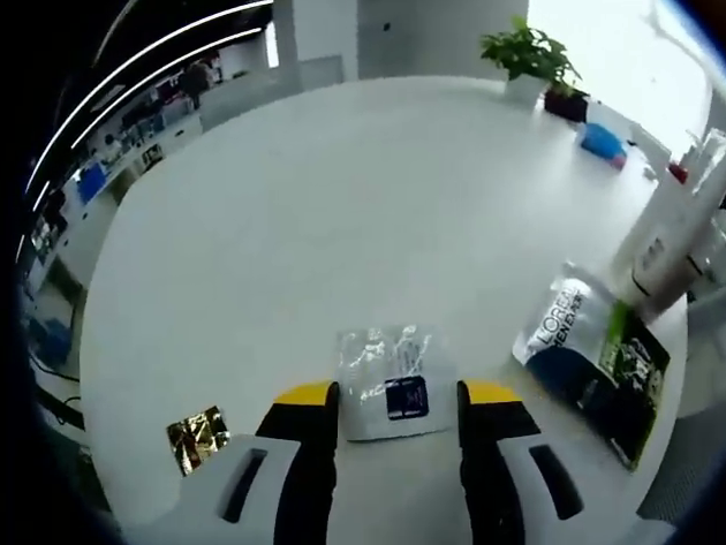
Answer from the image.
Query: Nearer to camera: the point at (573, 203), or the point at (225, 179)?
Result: In this photo, of the point at (573, 203) and the point at (225, 179), the one closer to the camera is the point at (573, 203).
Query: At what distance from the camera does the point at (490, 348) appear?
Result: The point at (490, 348) sits 13 cm from the camera.
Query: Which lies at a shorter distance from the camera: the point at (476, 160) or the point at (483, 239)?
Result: Of the point at (476, 160) and the point at (483, 239), the one in front from the camera's view is the point at (483, 239).
